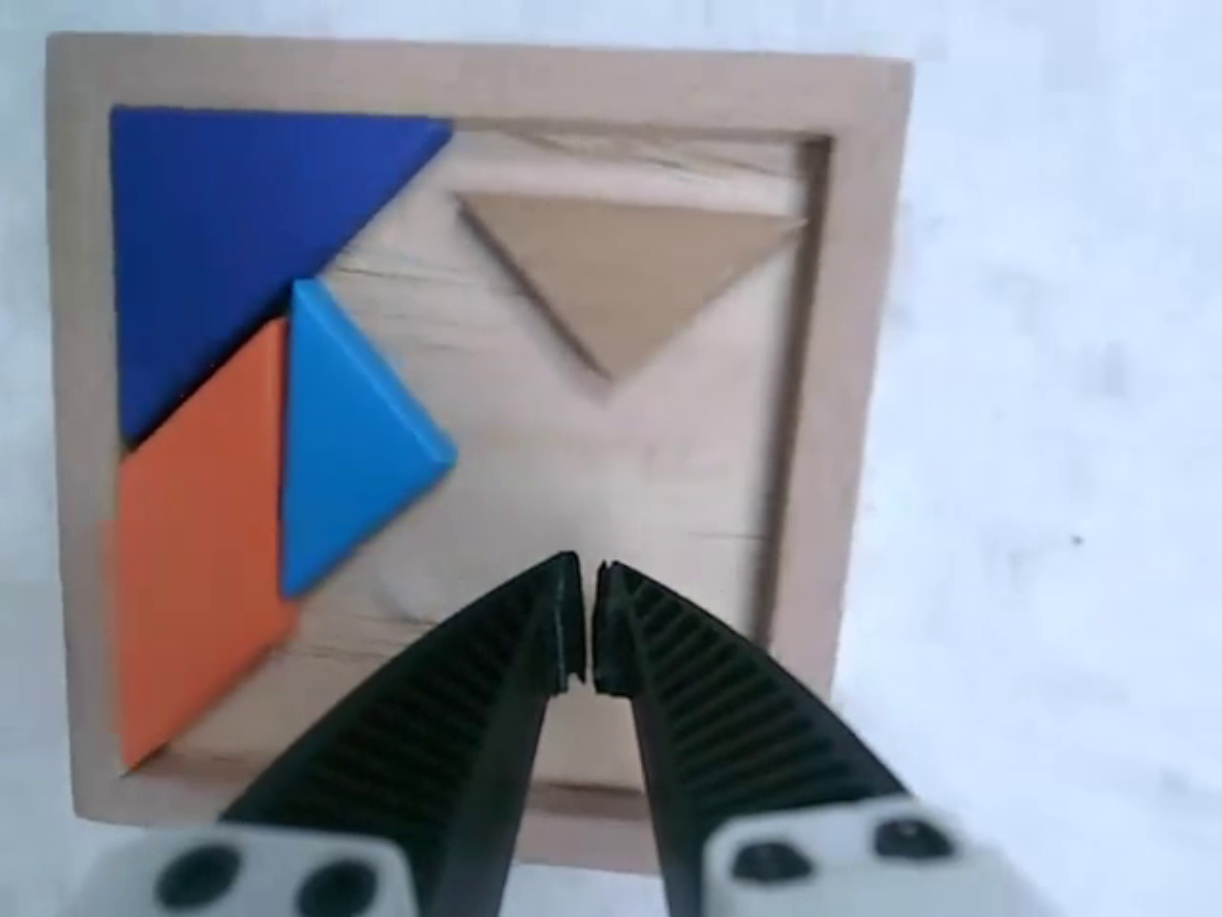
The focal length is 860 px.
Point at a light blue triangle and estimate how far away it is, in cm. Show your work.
Position in the image: (354, 430)
Opposite edges: (284, 436), (452, 444)
Apparent span = √((452 - 284)² + (444 - 436)²) = 168 px
True span ≈ 2.5 cm
Depth = focal length · true span / apparent span = 860 · 2.5 / 168 = 12.8 cm
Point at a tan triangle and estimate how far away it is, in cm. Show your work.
Position in the image: (621, 268)
Opposite edges: (616, 383), (631, 204)
Apparent span = √((631 - 616)² + (383 - 204)²) = 180 px
True span ≈ 2.6 cm
Depth = focal length · true span / apparent span = 860 · 2.6 / 180 = 12.4 cm
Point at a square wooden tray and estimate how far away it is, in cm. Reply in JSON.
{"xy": [480, 86], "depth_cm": 12.5}
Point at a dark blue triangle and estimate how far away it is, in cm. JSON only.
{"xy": [251, 213], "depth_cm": 12.6}
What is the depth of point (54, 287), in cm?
13.3
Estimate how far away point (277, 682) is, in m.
0.14
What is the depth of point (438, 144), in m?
0.12
